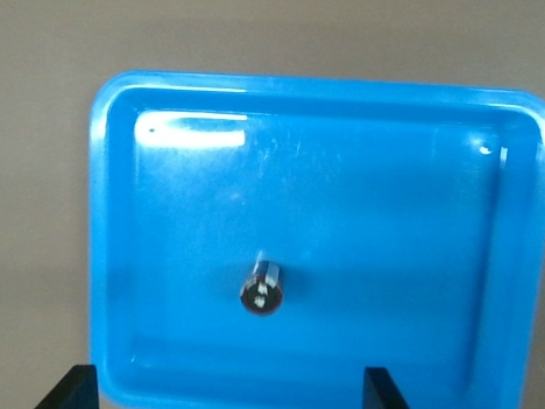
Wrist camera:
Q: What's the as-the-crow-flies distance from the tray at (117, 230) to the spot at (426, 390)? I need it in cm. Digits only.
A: 28
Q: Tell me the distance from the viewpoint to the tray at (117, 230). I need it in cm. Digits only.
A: 35
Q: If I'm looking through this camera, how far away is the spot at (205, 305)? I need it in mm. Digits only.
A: 368
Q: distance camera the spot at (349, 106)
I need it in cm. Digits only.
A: 33
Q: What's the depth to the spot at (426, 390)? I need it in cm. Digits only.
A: 37
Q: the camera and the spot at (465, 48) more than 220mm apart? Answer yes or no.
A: yes
